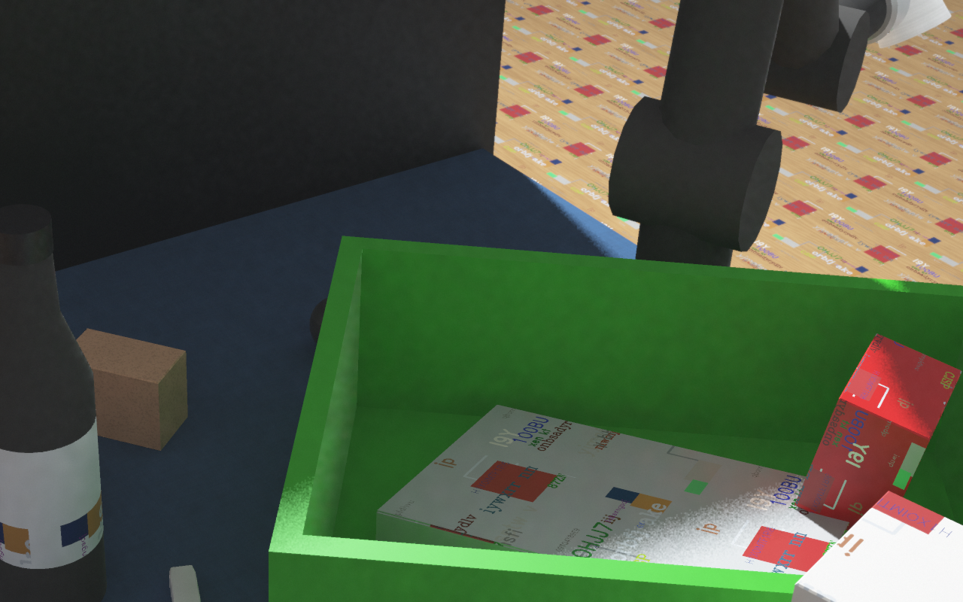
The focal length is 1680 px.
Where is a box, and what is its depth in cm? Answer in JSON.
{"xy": [877, 430], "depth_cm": 89.5}
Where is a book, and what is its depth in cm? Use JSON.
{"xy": [605, 500], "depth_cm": 94.0}
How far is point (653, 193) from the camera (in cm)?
106.6
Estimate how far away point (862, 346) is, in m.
1.042
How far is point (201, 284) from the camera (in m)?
1.202
